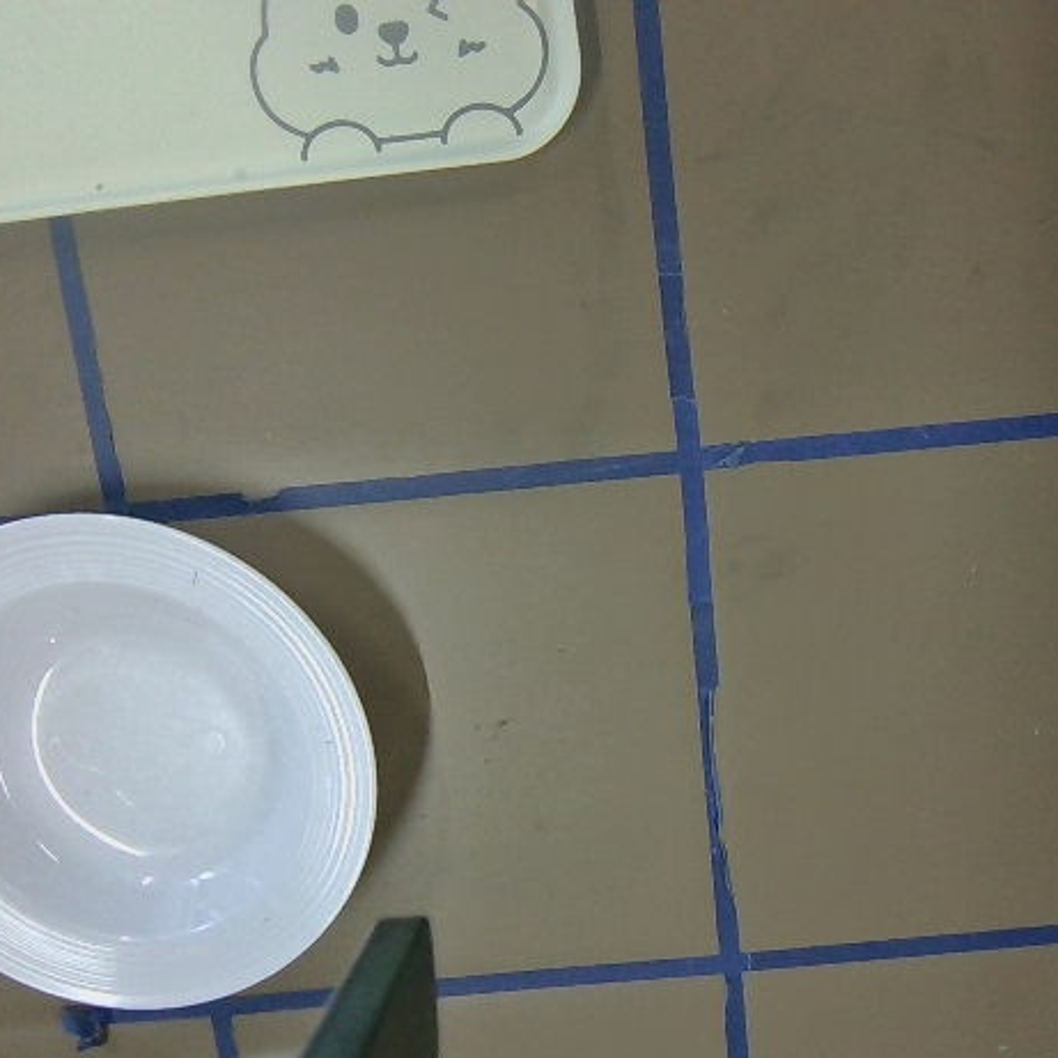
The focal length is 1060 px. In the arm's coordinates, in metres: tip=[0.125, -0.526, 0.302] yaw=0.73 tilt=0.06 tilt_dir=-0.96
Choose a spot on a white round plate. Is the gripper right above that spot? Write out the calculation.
White round plate: pixel (154, 779)
Spot straight below the gripper: (707, 574)
Error right in the image ~ -0.249 m
Error up in the image ~ -0.090 m
Image right, in the arm's axes = (cos(yaw), sin(yaw)) = (cos(0.73), sin(0.73)) = (0.745, 0.667)
Image up, in the arm's axes = (-sin(yaw), cos(yaw)) = (-0.667, 0.745)
Move = error right * image right + error up * image up = -0.249 * (0.745, 0.667) + (-0.090) * (-0.667, 0.745) = (-0.125, -0.233) m
Goal = tip + move = (0.125, -0.526) + (-0.125, -0.233) = (0.000, -0.759) m
Length of the move = sqrt((-0.125)**2 + (-0.233)**2) = 0.264 m
Lined up (within 0.02 m)? 0.264 >= 0.02, so no
